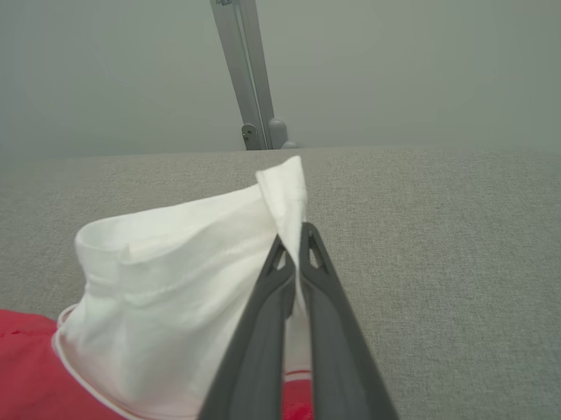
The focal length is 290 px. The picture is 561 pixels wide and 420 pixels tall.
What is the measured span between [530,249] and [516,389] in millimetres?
115

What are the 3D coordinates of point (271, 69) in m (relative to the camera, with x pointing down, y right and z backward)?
(-0.257, -0.017, -0.521)

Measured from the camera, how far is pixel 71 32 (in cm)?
50.1

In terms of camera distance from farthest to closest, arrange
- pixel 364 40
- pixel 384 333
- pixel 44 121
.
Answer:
pixel 44 121 → pixel 364 40 → pixel 384 333

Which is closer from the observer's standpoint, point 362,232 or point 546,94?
point 362,232

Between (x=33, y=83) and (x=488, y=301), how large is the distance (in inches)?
33.04

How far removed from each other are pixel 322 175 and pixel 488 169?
172 millimetres

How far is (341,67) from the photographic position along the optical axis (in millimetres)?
501

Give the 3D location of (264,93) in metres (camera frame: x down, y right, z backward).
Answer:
(-0.227, -0.031, -0.556)

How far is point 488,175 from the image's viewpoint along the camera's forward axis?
28.3cm

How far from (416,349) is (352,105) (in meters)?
0.470

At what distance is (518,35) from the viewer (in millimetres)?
423

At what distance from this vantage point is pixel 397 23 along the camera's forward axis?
1.437 feet

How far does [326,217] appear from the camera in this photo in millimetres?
267

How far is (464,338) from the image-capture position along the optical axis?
0.630 feet

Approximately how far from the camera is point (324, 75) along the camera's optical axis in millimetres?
516

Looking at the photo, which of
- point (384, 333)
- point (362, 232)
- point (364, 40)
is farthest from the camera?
point (364, 40)

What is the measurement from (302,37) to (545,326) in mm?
490

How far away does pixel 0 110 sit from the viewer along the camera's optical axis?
25.41 inches

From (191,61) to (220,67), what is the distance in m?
0.053

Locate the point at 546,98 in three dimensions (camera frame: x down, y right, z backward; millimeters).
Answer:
(-202, 480, -488)

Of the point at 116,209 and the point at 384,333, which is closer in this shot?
the point at 384,333

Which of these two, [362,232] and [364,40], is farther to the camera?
[364,40]
